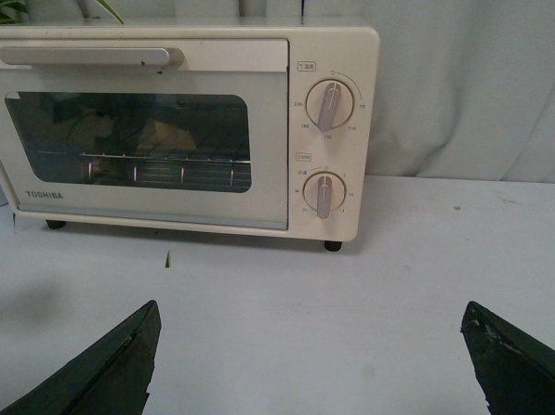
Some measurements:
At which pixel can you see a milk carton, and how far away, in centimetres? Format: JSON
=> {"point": null, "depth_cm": null}
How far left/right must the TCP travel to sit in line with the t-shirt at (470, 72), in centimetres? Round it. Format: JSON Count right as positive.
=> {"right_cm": null}
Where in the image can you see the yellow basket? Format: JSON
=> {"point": null}
